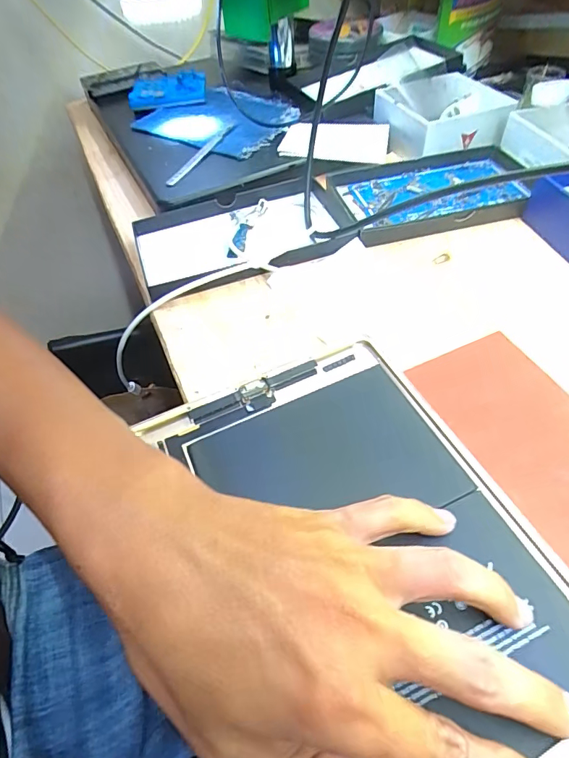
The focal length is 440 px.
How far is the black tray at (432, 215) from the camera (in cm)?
38.7
